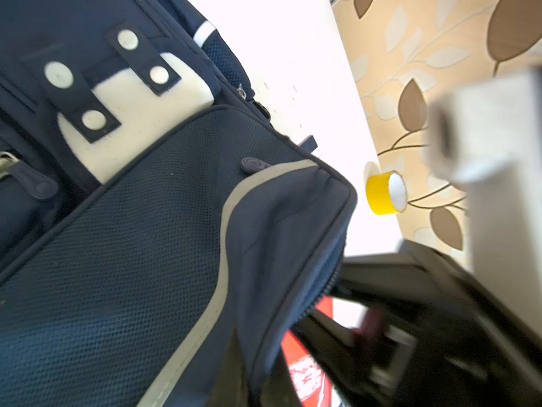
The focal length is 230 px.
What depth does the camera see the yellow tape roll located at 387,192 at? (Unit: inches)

19.6 inches

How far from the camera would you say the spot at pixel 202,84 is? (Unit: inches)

8.0 inches

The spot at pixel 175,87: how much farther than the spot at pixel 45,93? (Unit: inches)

1.9 inches

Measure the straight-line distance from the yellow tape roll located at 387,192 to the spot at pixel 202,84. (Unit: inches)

17.0 inches

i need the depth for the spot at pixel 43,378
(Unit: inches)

4.2 inches

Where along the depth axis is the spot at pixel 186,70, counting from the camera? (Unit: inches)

7.8 inches

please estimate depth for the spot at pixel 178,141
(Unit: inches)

6.6 inches

